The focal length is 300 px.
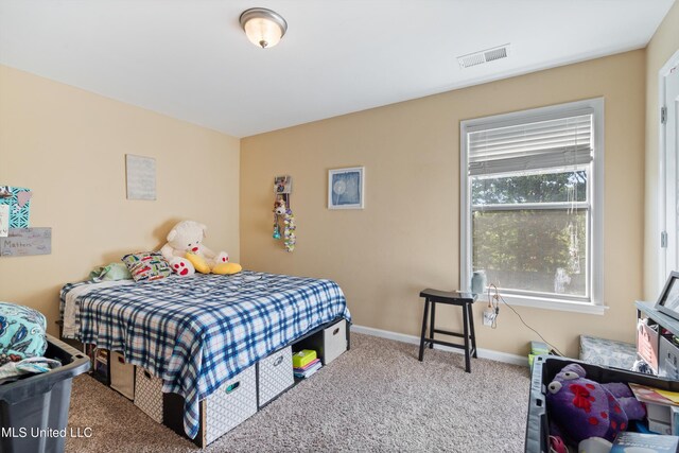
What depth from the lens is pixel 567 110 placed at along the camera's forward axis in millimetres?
2395

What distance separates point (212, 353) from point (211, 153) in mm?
2961

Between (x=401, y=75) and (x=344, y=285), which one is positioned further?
(x=344, y=285)

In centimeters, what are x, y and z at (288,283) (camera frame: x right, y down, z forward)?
(-46, 51, 269)

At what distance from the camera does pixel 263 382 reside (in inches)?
78.3

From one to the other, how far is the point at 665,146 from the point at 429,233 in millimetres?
1664

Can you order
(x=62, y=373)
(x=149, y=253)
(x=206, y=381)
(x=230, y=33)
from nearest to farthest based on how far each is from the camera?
(x=62, y=373), (x=206, y=381), (x=230, y=33), (x=149, y=253)

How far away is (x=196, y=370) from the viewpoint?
1572 millimetres

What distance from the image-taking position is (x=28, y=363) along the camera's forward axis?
0.83 metres

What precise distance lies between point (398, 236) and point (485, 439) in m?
1.81

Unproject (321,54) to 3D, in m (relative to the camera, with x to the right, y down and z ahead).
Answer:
(-0.13, -1.27, 2.25)

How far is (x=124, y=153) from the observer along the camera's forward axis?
3.06 meters

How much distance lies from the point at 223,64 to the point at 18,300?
2.47m

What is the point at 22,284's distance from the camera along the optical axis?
2.43 m

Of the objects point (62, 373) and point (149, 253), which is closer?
point (62, 373)

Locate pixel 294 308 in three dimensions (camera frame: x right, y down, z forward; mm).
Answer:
(-342, 619, 2297)

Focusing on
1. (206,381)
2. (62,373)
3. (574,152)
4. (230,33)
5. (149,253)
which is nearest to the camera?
(62,373)

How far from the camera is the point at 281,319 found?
2.16m

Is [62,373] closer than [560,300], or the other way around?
[62,373]

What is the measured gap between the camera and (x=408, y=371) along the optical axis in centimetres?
245

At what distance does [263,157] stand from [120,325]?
2630 mm

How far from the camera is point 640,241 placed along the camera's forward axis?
2178mm

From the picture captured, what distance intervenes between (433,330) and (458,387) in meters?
0.60
